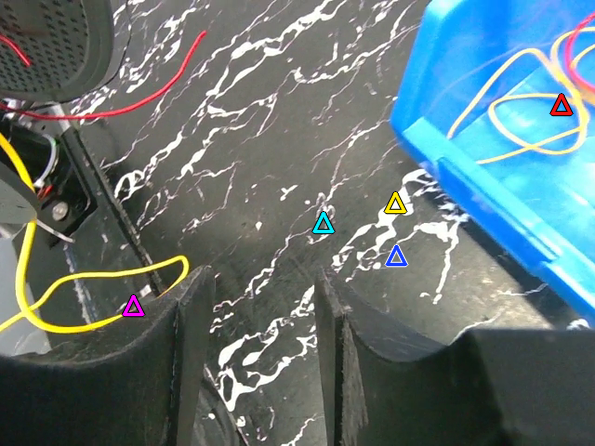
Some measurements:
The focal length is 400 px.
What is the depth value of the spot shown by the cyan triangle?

296 mm.

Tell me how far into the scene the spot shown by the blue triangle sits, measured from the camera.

269 mm.

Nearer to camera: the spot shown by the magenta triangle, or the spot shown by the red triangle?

The spot shown by the red triangle.

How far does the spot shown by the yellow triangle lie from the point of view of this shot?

281 mm.

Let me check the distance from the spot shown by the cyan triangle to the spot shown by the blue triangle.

58 mm.

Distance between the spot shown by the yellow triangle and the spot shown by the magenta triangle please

235 mm.

